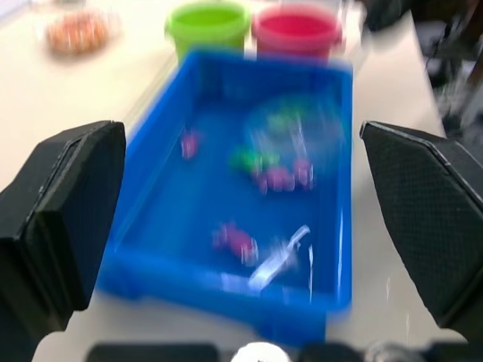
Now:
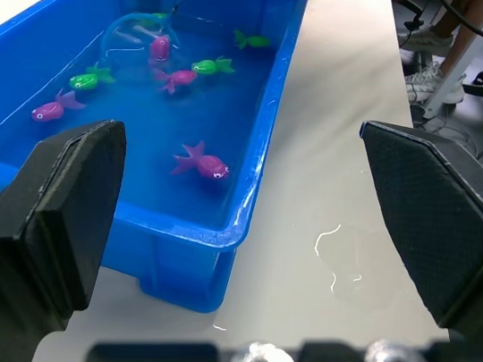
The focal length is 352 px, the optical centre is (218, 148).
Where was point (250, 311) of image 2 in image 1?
hidden
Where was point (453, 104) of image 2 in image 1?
out of view
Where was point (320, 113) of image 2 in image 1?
hidden
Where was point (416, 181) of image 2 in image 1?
on the gripper
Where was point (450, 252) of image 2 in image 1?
on the gripper
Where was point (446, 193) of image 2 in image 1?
on the gripper
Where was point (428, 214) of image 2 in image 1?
on the gripper
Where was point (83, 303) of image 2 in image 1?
on the gripper
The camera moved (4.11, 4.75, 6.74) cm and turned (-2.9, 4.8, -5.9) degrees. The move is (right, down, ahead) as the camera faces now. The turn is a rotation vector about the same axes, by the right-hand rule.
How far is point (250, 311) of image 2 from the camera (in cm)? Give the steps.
Match in image 1: hidden, so can't triangulate
Depth by eye: about 20.1 cm
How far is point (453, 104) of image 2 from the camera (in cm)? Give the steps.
Match in image 1: out of view, so can't triangulate
Depth by eye: about 120.6 cm
